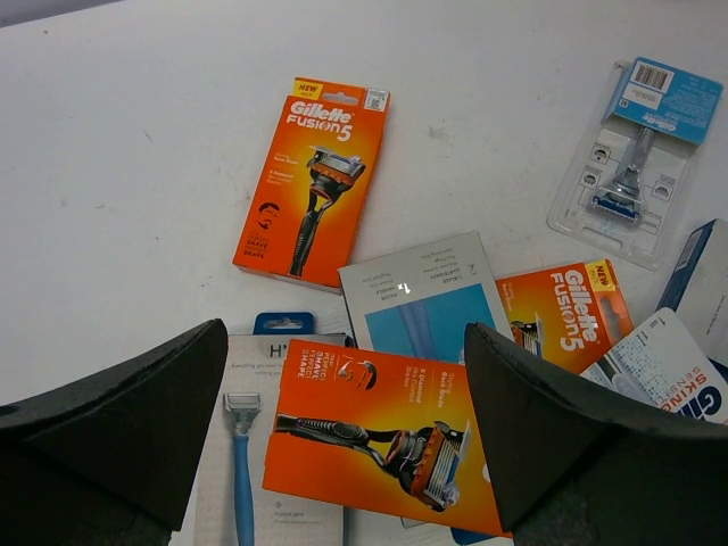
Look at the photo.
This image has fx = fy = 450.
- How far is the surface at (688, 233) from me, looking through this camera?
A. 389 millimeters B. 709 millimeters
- A
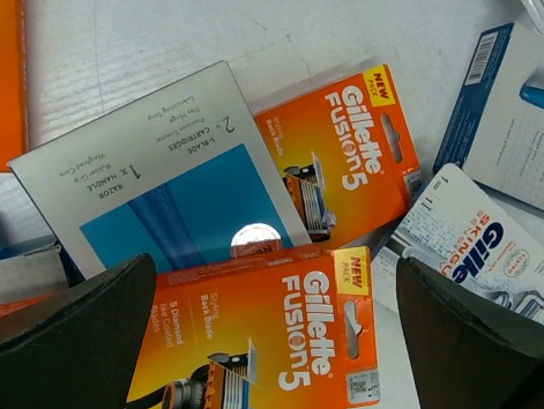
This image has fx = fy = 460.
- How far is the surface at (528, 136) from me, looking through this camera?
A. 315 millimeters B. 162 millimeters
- A
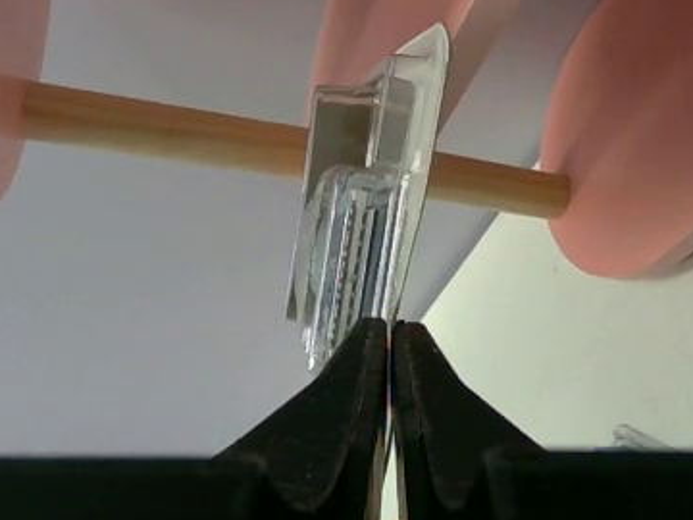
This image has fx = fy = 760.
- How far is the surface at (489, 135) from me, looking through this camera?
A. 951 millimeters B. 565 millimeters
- B
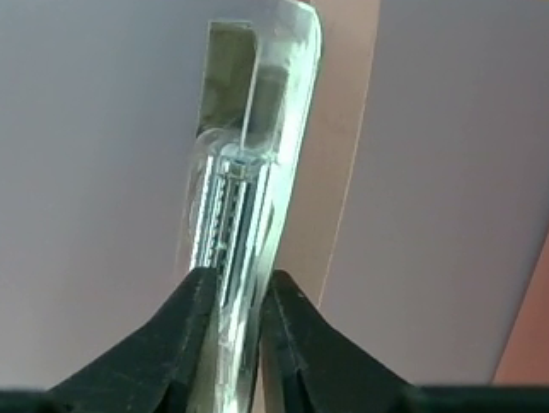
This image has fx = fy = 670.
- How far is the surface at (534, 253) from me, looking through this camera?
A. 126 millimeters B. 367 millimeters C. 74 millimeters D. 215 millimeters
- B
